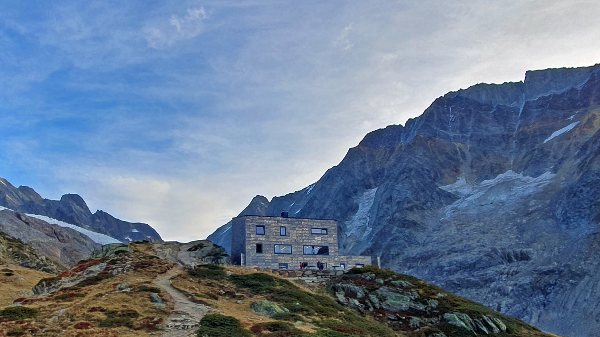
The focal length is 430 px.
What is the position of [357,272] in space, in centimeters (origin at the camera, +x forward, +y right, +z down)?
(6992, 918, 1762)

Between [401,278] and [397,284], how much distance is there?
378 centimetres

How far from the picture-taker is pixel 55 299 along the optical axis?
1740 inches

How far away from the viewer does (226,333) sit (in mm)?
35336

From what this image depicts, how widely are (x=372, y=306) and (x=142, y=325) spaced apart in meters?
32.9

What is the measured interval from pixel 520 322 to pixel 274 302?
1267 inches

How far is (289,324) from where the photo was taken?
41.3m

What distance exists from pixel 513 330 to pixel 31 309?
51500 millimetres

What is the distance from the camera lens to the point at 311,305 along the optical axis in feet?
172

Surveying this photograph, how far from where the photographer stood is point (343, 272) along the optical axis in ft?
244

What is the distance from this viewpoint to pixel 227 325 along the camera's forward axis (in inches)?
1478

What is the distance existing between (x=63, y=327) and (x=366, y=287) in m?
41.7

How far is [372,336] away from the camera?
42364 millimetres

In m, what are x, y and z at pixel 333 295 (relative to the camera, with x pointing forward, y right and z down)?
(62.05, 4.73, 19.25)

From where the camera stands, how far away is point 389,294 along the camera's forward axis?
59.6 m

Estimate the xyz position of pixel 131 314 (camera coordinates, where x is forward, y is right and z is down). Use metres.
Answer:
(39.00, -16.41, 14.40)

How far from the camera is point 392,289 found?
6099 centimetres
